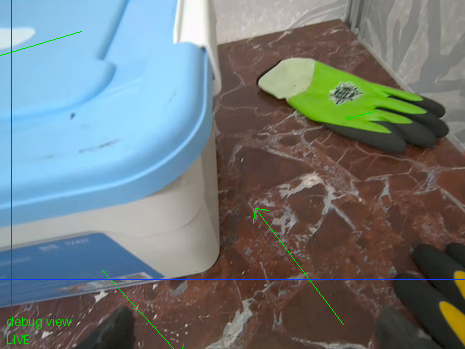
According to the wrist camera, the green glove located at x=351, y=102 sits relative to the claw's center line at 11 mm up.
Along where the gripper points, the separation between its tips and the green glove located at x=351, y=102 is 274 mm.
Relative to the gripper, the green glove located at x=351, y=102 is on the right.
